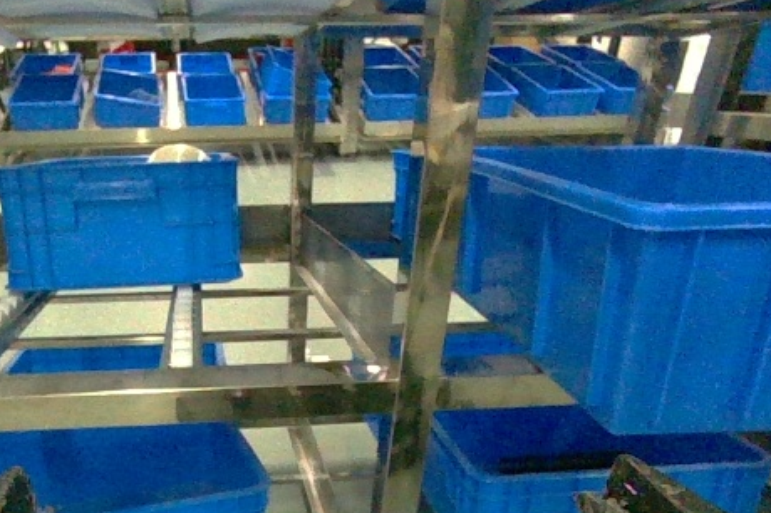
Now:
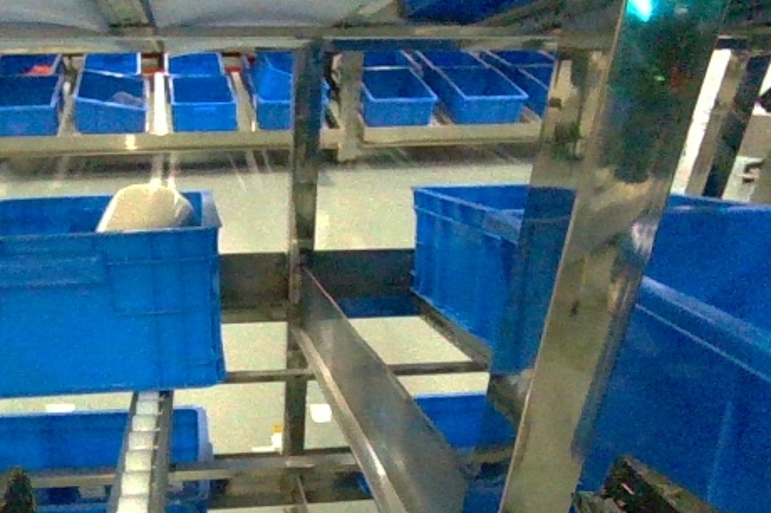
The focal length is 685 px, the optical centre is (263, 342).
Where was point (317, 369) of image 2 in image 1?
[312, 287]
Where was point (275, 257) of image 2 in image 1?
[281, 208]
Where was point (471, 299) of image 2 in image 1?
hidden
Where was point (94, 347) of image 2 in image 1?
[146, 250]
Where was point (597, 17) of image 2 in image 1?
out of view
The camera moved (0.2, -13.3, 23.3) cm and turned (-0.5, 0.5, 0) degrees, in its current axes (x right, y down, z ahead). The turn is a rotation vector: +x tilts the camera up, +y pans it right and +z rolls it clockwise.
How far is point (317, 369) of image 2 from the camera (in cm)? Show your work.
Match in image 1: (312, 287)
Lens distortion: small
Corrected for the turn = (312, 287) rotated by (0.5, -0.5, 0) degrees = (306, 281)
Parallax in y = 281 - 369 = -88 px
Pixels from centre = 281 - 342 = -61 px
Depth = (focal length * move down - pixels from centre * move ahead) / parallax = (685 * (-13.3) - (-61) * 23.3) / (-88) = (-9110.5 - (-1421.3)) / (-88) = -7689.2 / (-88) = 87.4 cm
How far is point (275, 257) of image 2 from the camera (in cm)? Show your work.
Match in image 1: (281, 208)
Lens distortion: small
Corrected for the turn = (281, 208) rotated by (0.5, -0.5, 0) degrees = (275, 202)
Parallax in y = 202 - 257 = -55 px
Pixels from centre = 202 - 342 = -140 px
Depth = (focal length * move down - pixels from centre * move ahead) / parallax = (685 * (-13.3) - (-140) * 23.3) / (-55) = (-9110.5 - (-3262)) / (-55) = -5848.5 / (-55) = 106.3 cm
